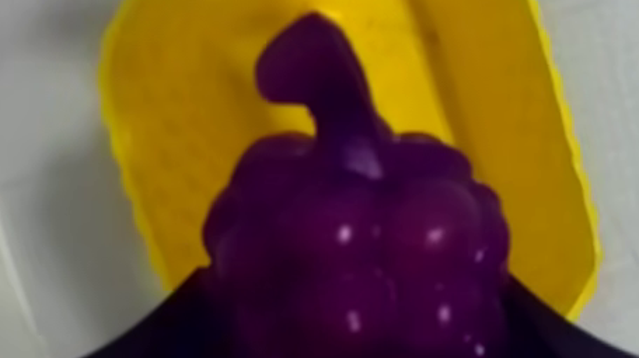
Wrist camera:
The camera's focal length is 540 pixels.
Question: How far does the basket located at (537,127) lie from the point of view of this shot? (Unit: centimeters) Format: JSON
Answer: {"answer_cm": 22.9}

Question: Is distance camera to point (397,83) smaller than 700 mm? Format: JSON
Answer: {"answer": true}

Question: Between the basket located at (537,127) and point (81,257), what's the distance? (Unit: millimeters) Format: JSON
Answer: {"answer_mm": 331}

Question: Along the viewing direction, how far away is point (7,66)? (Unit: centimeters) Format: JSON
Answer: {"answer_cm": 36.9}

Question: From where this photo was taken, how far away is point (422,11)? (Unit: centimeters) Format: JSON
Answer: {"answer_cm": 30.8}

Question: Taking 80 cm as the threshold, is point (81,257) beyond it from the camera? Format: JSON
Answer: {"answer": false}

